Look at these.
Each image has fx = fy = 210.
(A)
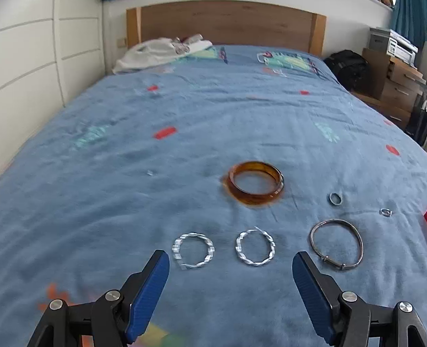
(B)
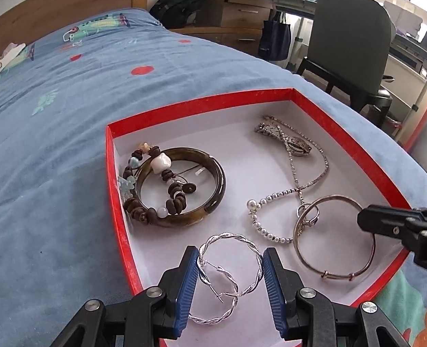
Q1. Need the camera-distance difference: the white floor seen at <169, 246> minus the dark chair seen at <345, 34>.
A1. -50 cm

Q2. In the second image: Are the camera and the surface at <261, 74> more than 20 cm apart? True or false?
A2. True

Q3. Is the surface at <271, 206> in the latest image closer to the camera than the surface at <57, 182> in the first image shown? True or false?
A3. True

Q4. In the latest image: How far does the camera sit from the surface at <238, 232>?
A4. 14 cm

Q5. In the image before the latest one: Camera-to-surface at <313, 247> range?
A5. 20 cm

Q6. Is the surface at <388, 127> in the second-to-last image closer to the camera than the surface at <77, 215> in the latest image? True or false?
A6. False

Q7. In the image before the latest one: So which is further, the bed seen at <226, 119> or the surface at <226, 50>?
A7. The surface at <226, 50>

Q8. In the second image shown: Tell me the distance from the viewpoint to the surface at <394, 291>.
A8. 10 cm

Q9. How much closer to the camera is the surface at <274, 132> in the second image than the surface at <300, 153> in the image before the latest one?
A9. 13 cm

